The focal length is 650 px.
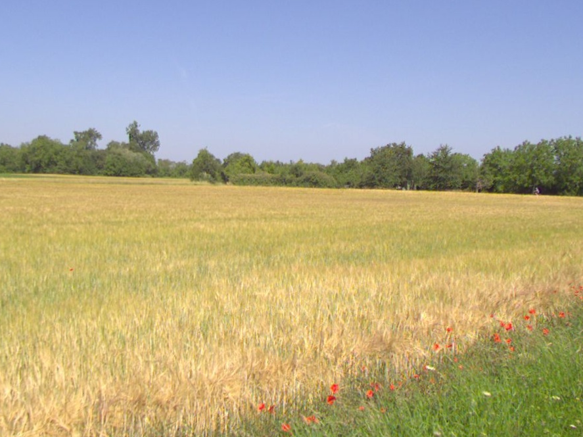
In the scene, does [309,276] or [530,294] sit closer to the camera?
[530,294]

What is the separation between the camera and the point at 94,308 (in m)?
8.00

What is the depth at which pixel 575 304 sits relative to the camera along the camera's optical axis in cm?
885

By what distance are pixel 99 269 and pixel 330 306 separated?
4735 mm

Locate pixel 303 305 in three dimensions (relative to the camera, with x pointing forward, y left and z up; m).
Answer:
(9.03, -0.15, -1.15)

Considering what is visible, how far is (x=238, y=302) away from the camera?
934cm

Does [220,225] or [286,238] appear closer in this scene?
[286,238]

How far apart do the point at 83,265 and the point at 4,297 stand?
12.1ft

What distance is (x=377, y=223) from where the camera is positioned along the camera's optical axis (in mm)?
26361

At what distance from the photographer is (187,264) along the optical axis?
13.2 meters

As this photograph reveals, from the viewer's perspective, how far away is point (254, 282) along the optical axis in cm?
1099

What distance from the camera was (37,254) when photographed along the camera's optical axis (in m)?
13.2

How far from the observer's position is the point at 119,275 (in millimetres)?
11608

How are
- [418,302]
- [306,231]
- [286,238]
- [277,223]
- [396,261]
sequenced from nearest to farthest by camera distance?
[418,302]
[396,261]
[286,238]
[306,231]
[277,223]

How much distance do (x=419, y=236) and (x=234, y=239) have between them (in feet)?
21.7

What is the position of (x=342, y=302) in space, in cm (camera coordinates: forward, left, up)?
(895, -67, -109)

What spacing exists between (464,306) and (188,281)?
487 cm

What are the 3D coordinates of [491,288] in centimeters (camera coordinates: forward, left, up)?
(969, -283, -95)

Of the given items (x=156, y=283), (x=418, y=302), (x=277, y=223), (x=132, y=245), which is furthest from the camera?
(x=277, y=223)

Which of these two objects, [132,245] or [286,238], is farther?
[286,238]

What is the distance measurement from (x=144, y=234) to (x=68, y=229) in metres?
2.46

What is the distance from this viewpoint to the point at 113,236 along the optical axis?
54.9ft

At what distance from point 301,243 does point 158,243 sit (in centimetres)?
369
